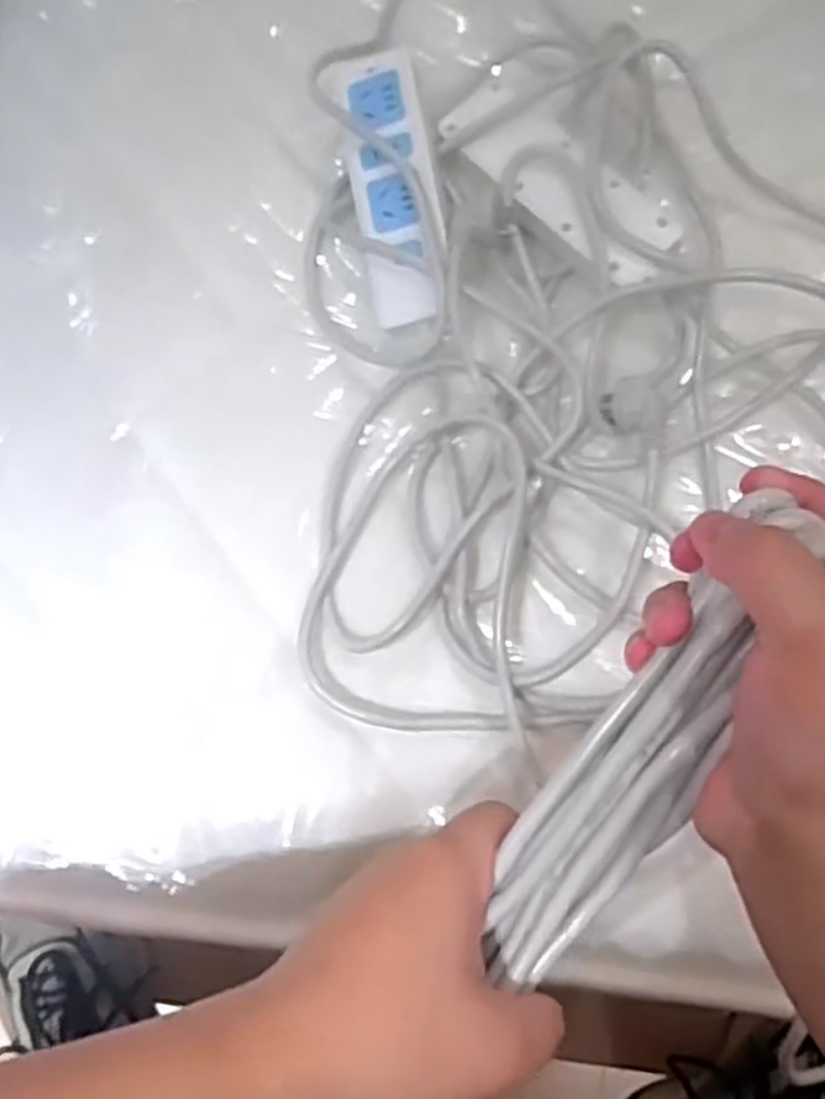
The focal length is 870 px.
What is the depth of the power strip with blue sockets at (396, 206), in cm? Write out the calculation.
Opposite edges: (369, 55), (419, 321)
Real size ≈ 16.9 cm
Size in the image = sqrt((419 - 369)^2 + (321 - 55)^2) = 271 px
Depth = focal length * real size / size in the image = 870 * 16.9 / 271 = 54.3 cm
